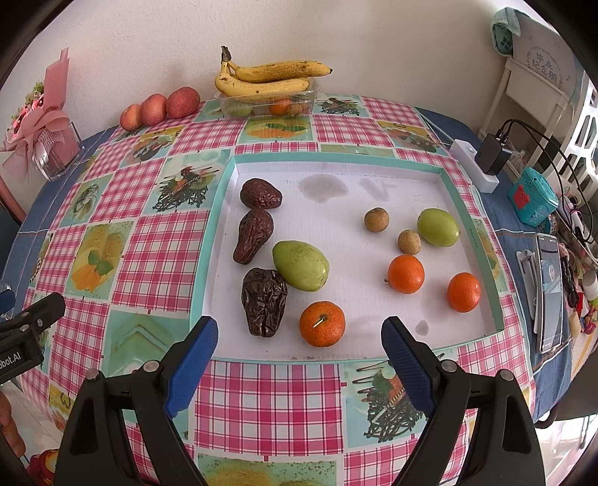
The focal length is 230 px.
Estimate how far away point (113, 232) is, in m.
0.24
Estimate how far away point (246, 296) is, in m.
0.17
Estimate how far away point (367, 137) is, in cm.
31.5
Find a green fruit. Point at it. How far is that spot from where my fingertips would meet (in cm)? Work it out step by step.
Where the fingertips would meet: pixel (300, 320), depth ≈ 12.9 cm
Green fruit: pixel (304, 267), depth ≈ 17.5 cm
Forward = object depth - fingertip depth = 17.5 - 12.9 = 4.6 cm
Right of the fingertips ≈ 0.3 cm
Down from the fingertips ≈ -2.8 cm
Distance = √(forward² + right² + down²) = √(4.6² + 0.3² + (-2.8)²) = 5.4 cm
